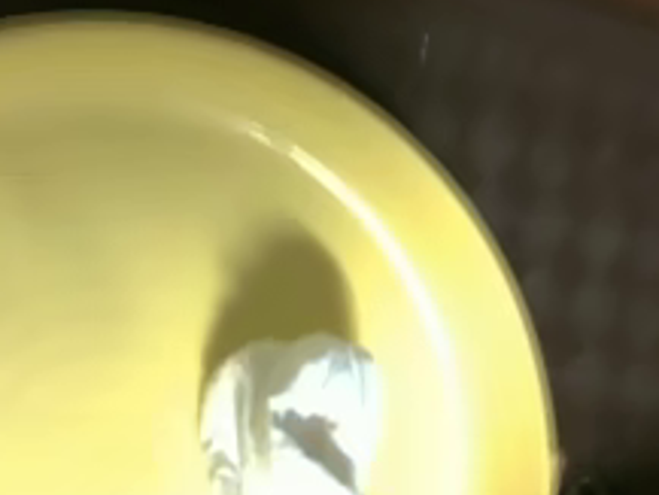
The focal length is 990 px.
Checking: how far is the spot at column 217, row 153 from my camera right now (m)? I'd estimate 0.201 meters.
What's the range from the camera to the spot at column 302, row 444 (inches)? I'd say 7.4 inches.
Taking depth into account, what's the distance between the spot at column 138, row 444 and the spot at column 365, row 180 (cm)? That's roughly 7.2 centimeters.
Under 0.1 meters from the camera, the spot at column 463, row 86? No
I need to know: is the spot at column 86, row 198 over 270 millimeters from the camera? No
